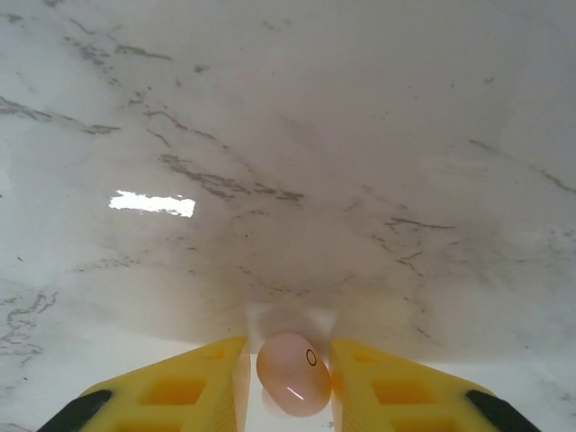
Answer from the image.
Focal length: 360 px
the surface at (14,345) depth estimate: 0.103 m.
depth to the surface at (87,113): 0.068 m.
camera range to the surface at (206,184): 0.074 m.
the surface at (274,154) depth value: 0.069 m.
